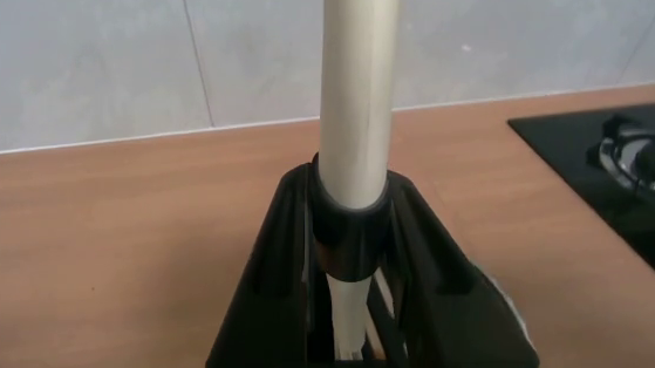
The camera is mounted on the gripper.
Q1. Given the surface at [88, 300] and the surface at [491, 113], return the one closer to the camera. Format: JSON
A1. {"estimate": "surface at [88, 300]"}

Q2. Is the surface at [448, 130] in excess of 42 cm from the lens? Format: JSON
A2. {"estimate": true}

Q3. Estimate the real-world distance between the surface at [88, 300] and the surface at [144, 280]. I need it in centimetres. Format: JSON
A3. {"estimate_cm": 6}

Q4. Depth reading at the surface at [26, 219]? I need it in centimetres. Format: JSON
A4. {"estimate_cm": 48}

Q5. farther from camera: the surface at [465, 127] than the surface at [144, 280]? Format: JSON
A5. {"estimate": true}

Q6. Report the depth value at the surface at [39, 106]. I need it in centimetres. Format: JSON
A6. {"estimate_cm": 59}

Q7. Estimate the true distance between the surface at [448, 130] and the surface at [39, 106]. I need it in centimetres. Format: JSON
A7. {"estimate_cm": 67}

